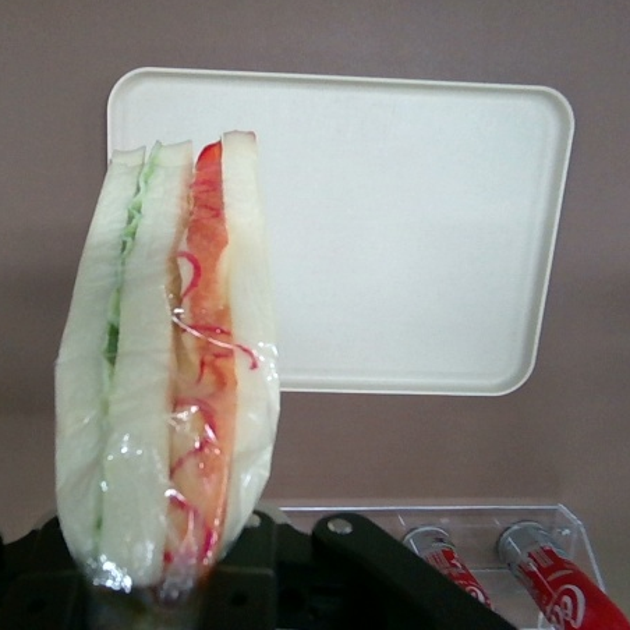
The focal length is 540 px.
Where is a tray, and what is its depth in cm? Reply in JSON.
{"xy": [416, 191], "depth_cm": 45.9}
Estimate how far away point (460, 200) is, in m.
0.46
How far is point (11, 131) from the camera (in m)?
0.44
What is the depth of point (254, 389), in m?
0.11
